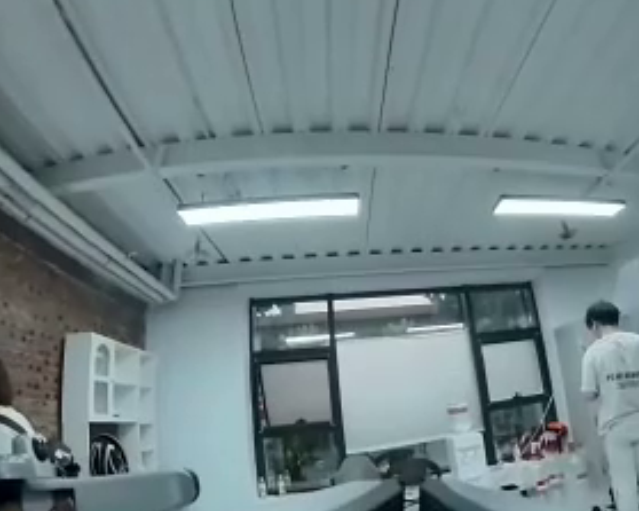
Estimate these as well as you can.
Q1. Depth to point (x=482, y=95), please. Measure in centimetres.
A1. Maybe 177 cm.

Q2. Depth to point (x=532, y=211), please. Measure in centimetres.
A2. Maybe 222 cm.

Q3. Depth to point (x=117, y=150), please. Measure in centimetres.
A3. Maybe 220 cm.

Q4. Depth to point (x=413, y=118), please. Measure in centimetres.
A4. Maybe 199 cm.

